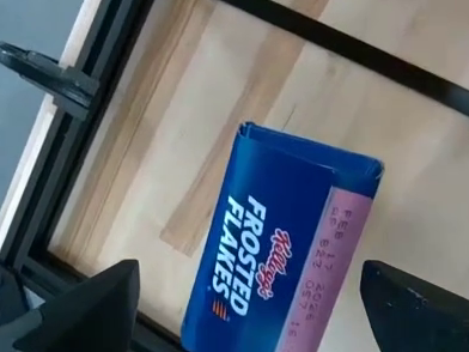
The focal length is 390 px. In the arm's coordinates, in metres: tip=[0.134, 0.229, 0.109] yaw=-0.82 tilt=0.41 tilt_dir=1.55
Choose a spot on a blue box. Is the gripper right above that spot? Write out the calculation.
Blue box: at (284, 274)
Going straight down, the gripper lands at: (256, 279)
Error right in the picture: about 0.008 m
Error up in the picture: about 0.003 m
Picture right, in the arm's axes = (cos(yaw), sin(yaw)) = (cos(-0.82), sin(-0.82)) = (0.682, -0.731)
Picture up, in the arm's axes = (-sin(yaw), cos(yaw)) = (0.731, 0.682)
Move = error right * picture right + error up * picture up = 0.008 * (0.682, -0.731) + 0.003 * (0.731, 0.682) = (0.008, -0.004) m
Goal = tip + move = (0.134, 0.229) + (0.008, -0.004) = (0.142, 0.225) m
Length of the move = sqrt(0.008^2 + (-0.004)^2) = 0.009 m
Lined up (within 0.02 m)? 0.009 < 0.02, so yes
